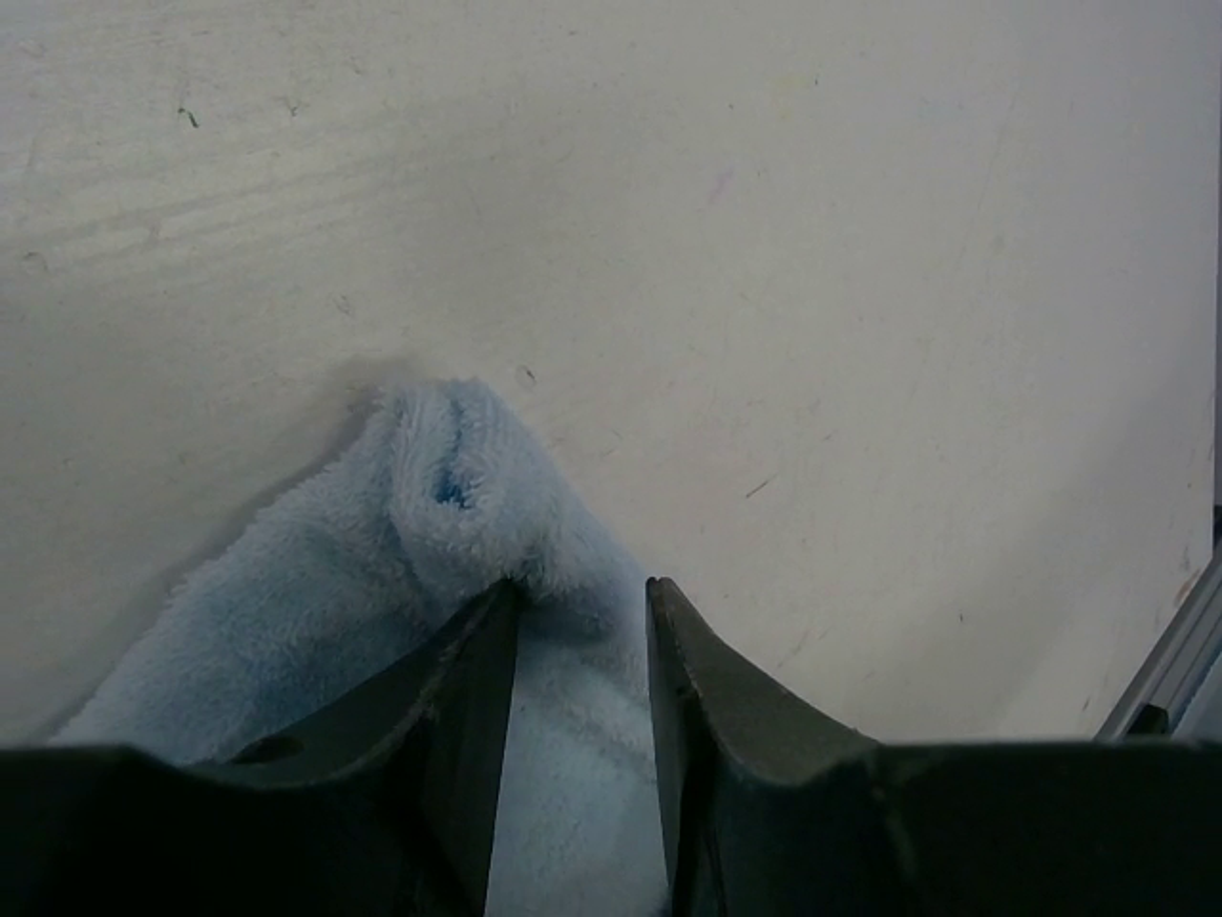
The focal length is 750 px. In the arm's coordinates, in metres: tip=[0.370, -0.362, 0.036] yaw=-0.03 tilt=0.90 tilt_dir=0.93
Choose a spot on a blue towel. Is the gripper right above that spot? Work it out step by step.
Blue towel: at (443, 505)
Spot straight below the gripper: (566, 580)
Offset right in the image ≈ -0.025 m
Offset up in the image ≈ 0.017 m
Image right, in the arm's axes = (cos(yaw), sin(yaw)) = (cos(-0.03), sin(-0.03)) = (1.000, -0.030)
Image up, in the arm's axes = (-sin(yaw), cos(yaw)) = (0.030, 1.000)
Move = offset right · image right + offset up · image up = -0.025 · (1.000, -0.030) + 0.017 · (0.030, 1.000) = (-0.024, 0.018) m
Goal = tip + move = (0.370, -0.362) + (-0.024, 0.018) = (0.346, -0.344) m
Distance to move = √((-0.024)² + 0.018²) = 0.030 m
Lined up (within 0.02 m)? 0.030 ≥ 0.02, so no
